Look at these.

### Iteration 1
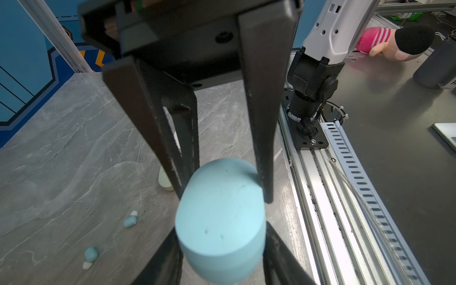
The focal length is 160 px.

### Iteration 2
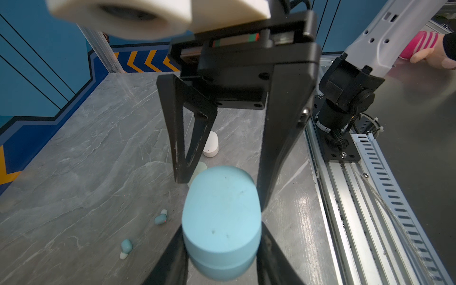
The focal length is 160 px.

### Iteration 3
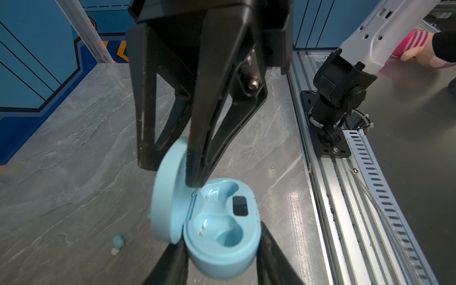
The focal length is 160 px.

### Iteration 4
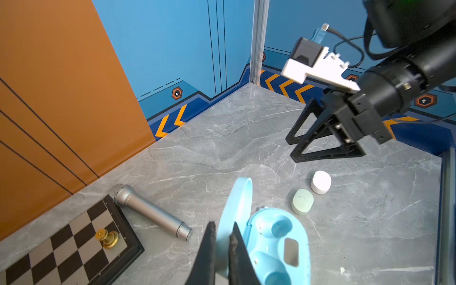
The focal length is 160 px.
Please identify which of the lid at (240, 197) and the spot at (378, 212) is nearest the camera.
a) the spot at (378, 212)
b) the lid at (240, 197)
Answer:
b
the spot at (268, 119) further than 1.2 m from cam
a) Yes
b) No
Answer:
b
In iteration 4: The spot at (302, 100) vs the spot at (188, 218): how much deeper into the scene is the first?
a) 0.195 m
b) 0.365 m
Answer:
b
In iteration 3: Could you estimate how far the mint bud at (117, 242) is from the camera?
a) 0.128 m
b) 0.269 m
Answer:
b
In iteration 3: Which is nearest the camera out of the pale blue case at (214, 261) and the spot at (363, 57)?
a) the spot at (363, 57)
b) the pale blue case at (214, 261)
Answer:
b
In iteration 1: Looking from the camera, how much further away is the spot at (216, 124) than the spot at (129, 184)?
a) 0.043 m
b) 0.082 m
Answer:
b
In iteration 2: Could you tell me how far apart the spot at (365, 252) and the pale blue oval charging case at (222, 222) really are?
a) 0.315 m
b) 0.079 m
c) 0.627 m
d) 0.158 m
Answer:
a
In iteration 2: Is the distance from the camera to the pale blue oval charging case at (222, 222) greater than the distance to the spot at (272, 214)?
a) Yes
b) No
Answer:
b
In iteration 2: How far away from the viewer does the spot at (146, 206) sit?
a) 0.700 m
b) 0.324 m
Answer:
b
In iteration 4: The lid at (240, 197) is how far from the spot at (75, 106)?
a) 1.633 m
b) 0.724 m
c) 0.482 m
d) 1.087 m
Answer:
c
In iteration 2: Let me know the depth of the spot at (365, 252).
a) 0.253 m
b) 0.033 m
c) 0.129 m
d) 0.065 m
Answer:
a
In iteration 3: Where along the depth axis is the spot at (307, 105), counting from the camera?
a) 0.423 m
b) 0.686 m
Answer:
a
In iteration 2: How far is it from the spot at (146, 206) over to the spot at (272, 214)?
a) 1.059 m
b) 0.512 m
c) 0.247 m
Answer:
c
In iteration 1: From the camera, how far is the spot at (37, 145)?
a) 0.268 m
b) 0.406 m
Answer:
b
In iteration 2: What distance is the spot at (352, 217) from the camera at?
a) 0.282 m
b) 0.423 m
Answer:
a
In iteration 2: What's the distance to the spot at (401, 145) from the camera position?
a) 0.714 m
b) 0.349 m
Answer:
b
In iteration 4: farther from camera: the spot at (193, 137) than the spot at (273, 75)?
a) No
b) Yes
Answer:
a
